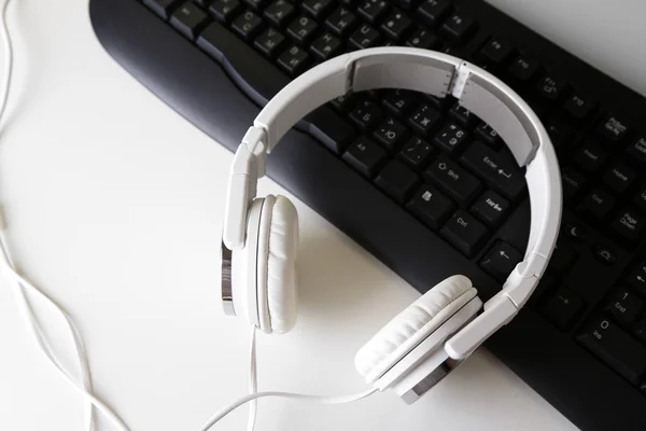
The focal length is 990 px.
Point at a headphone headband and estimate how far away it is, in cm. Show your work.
Pixel: (439, 85)
Edges: (278, 95), (559, 211)
Span in the image = √((559 - 278)² + (211 - 95)²) = 304 px
Physical span ≈ 15.1 cm
Depth = focal length · physical span / span in the image = 990 · 15.1 / 304 = 49.2 cm
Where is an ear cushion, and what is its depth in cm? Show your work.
Pixel: (282, 266)
Edges: (280, 333), (283, 196)
Span in the image = √((283 - 280)² + (333 - 196)²) = 137 px
Physical span ≈ 6.4 cm
Depth = focal length · physical span / span in the image = 990 · 6.4 / 137 = 46.2 cm
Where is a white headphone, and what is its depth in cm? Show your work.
Pixel: (448, 300)
Edges: (228, 313), (542, 125)
Span in the image = √((542 - 228)² + (313 - 125)²) = 366 px
Physical span ≈ 17.1 cm
Depth = focal length · physical span / span in the image = 990 · 17.1 / 366 = 46.3 cm
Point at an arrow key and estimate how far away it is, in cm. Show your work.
Pixel: (563, 308)
Edges: (553, 323), (573, 292)
Span in the image = √((573 - 553)² + (323 - 292)²) = 37 px
Physical span ≈ 1.8 cm
Depth = focal length · physical span / span in the image = 990 · 1.8 / 37 = 48.2 cm
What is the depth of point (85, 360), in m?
0.494
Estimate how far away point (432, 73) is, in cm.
51.1
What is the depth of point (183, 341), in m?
0.497
